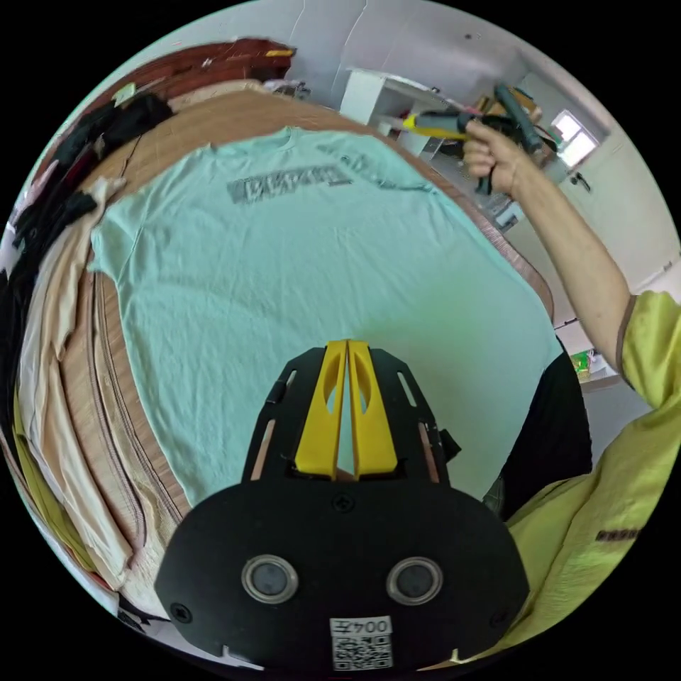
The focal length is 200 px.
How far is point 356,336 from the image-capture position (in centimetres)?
22.3

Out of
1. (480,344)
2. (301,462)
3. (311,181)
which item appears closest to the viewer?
(301,462)

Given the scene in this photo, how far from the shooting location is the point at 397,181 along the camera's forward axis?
0.353 meters

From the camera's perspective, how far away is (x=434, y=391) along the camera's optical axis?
0.219 m

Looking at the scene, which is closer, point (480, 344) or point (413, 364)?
point (413, 364)

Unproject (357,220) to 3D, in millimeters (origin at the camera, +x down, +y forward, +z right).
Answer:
(-201, 283, 20)

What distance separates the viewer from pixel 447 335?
0.248 m

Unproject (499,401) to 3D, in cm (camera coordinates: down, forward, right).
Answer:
(7.7, 23.3, 22.4)

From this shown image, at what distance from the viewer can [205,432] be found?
160 millimetres

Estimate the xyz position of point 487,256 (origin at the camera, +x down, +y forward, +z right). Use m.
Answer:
(-0.193, 0.336, 0.303)

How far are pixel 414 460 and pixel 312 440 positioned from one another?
37 millimetres

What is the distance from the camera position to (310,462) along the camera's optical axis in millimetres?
61

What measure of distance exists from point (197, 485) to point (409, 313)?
31.1 cm

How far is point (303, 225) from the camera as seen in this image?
258 millimetres

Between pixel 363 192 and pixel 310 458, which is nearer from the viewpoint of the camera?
pixel 310 458

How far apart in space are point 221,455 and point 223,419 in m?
0.037

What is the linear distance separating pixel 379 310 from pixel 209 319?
19.9 centimetres

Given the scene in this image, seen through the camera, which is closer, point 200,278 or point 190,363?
point 190,363

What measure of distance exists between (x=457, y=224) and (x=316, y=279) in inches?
13.78

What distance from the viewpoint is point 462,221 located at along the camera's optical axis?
356 millimetres

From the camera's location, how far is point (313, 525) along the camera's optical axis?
4.0 cm

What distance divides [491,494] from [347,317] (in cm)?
46.8

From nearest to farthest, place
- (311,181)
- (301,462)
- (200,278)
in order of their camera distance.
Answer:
(301,462) < (200,278) < (311,181)
